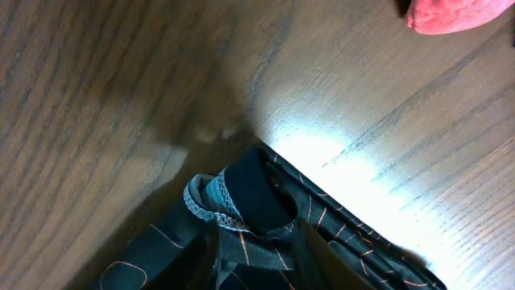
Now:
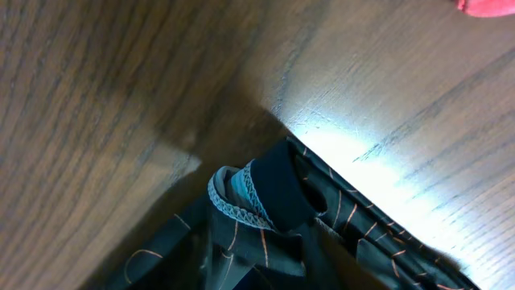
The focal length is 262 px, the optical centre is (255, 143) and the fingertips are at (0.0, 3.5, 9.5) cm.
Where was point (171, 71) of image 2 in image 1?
[144, 82]
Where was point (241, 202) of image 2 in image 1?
[216, 208]
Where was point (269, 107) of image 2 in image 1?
[241, 116]
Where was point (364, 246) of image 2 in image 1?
[335, 248]
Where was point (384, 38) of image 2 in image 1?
[345, 52]
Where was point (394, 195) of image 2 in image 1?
[364, 197]
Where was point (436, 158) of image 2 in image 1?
[398, 162]
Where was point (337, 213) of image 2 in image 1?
[308, 216]
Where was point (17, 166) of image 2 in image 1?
out of view
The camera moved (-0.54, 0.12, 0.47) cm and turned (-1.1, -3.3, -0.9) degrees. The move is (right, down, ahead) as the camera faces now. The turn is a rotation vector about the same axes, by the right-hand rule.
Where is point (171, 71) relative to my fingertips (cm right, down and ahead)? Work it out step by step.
Same point in image 1: (144, 82)
Lens distortion: small
Corrected for the turn = (144, 82) rotated by (1.1, 3.3, 0.9) degrees = (162, 76)
Parallax in x = 162 - 171 = -9 px, too small to triangulate
Depth by eye ≈ 9.8 cm
Right of the camera = (x - centre x) * depth / focal length = (171 - 255) * 9.8 / 262 = -3.1 cm
Down from the camera = (y - centre y) * depth / focal length = (71 - 143) * 9.8 / 262 = -2.7 cm
Offset = (right, down, depth) - fingertips = (-3.1, -2.7, 9.8) - (0.0, 3.5, 9.5) = (-3.1, -6.2, 0.3) cm
Between the fingers? no
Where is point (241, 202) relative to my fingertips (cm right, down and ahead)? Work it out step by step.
Same point in image 1: (216, 208)
Lens distortion: small, but there's too little parallax to triangulate reliably
Depth by eye ≈ 10.5 cm
Right of the camera = (x - centre x) * depth / focal length = (241 - 255) * 10.5 / 262 = -0.6 cm
Down from the camera = (y - centre y) * depth / focal length = (202 - 143) * 10.5 / 262 = 2.4 cm
Offset = (right, down, depth) - fingertips = (-0.6, 2.4, 10.5) - (0.0, 3.5, 9.5) = (-0.6, -1.1, 1.0) cm
Between the fingers? maybe
